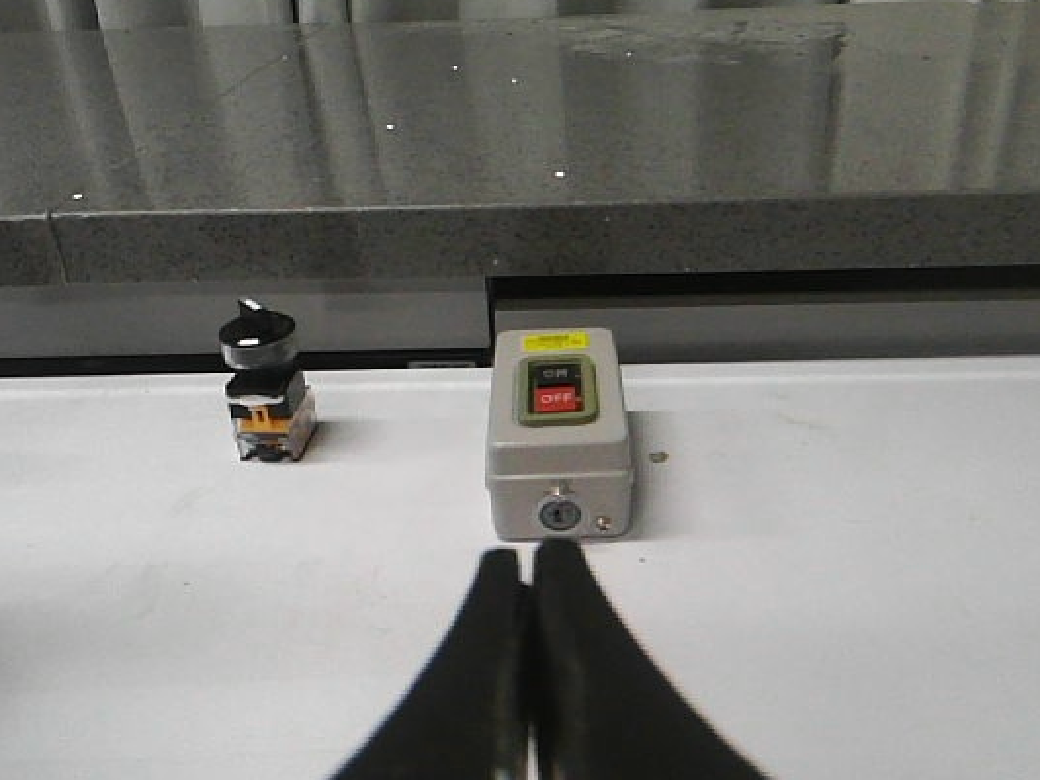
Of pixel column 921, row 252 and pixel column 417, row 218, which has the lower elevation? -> Pixel column 921, row 252 is lower.
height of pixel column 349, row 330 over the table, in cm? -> Its height is 1.9 cm.
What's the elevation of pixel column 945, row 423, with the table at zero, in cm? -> Its height is 0.0 cm.
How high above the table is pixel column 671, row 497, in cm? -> Its height is 0.0 cm.
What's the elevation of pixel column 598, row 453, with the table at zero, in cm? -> It's 4.4 cm up.
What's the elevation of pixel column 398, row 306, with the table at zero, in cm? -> It's 3.3 cm up.
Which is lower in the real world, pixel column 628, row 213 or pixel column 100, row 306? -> Pixel column 100, row 306 is lower.
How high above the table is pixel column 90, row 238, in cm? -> Its height is 8.5 cm.
